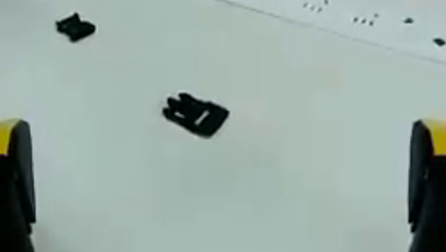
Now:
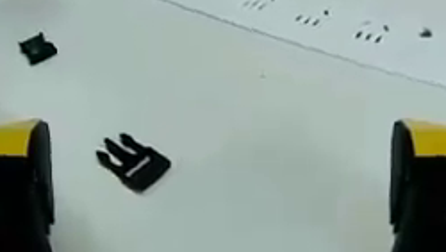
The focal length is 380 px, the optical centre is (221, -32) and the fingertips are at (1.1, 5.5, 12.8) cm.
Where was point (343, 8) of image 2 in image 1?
out of view
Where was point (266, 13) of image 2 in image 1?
[276, 0]
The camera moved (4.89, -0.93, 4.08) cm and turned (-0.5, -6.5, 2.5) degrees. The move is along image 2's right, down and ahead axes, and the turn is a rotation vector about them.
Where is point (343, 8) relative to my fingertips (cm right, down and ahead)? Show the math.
Match in image 1: out of view, so can't triangulate
Depth: about 25.2 cm
Right of the camera: about 8.4 cm
Down from the camera: about 2.8 cm
Offset = (right, down, depth) - fingertips = (8.4, 2.8, 25.2) - (1.1, 5.5, 12.8) = (7.3, -2.7, 12.4) cm
Between the fingers? no
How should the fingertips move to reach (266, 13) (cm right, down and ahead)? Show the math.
Match in image 1: (276, 0)
Lens distortion: small
Corrected for the turn = (276, 0) rotated by (0.5, 6.5, -2.5) degrees = (322, -6)
Shift in x = 322 - 266 = 56 px
Pixels from centre = 322 - 221 = 101 px
Depth = (focal length * move right - pixels from centre * move ahead) / shift = (380 * 4.89 - 101 * 4.08) / 56 = (1858.2 - 412.08) / 56 = 1446.12 / 56 = 25.8 cm
Right of the camera = (x - centre x) * depth / focal length = (266 - 221) * 25.8 / 380 = 3.1 cm
Down from the camera = (y - centre y) * depth / focal length = (13 - (-32)) * 25.8 / 380 = 3.1 cm
Offset = (right, down, depth) - fingertips = (3.1, 3.1, 25.8) - (1.1, 5.5, 12.8) = (2.0, -2.4, 13.0) cm
Between the fingers? no
